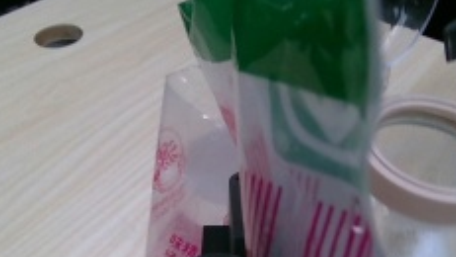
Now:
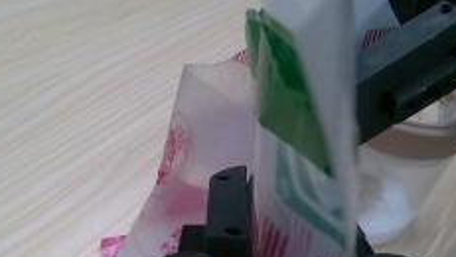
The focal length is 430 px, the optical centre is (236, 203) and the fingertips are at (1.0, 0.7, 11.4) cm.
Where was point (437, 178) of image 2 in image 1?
out of view
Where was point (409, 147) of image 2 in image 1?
[440, 213]
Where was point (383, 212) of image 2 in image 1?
out of view
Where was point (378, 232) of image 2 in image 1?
out of view
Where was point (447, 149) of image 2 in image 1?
out of view
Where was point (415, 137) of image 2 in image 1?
[445, 205]
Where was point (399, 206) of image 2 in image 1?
[435, 256]
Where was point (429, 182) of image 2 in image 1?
out of view
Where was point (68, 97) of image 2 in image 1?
[96, 153]
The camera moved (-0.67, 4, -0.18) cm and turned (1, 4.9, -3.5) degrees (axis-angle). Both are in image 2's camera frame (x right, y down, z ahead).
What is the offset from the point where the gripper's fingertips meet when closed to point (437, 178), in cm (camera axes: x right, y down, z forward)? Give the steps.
In image 1: out of view, so can't triangulate
Estimated depth ~ 23.3 cm
Right of the camera = (x - centre x) * depth / focal length = (437 - 236) * 23.3 / 430 = 10.9 cm
Down from the camera = (y - centre y) * depth / focal length = (178 - 203) * 23.3 / 430 = -1.4 cm
Offset = (right, down, depth) - fingertips = (10.9, -1.4, 23.3) - (1.0, 0.7, 11.4) = (9.9, -2.1, 11.9) cm
Would closing now pinch that exact spot? no
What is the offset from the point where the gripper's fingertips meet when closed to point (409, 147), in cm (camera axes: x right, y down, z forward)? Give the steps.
In image 1: (440, 213)
Lens distortion: small
With the camera's turn undone = (440, 213) rotated by (-1, -4.9, 3.5) degrees = (396, 231)
Parallax in y = 231 - 147 = 84 px
Pixels from centre = 231 - 203 = 28 px
Depth = (focal length * move down - pixels from centre * move ahead) / parallax = (430 * 4 - 28 * (-0.18)) / 84 = (1720 - (-5.04)) / 84 = 1725.04 / 84 = 20.5 cm
Right of the camera = (x - centre x) * depth / focal length = (409 - 236) * 20.5 / 430 = 8.2 cm
Down from the camera = (y - centre y) * depth / focal length = (147 - 203) * 20.5 / 430 = -2.7 cm
Offset = (right, down, depth) - fingertips = (8.2, -2.7, 20.5) - (1.0, 0.7, 11.4) = (7.2, -3.4, 9.1) cm
Would closing now pinch that exact spot? no
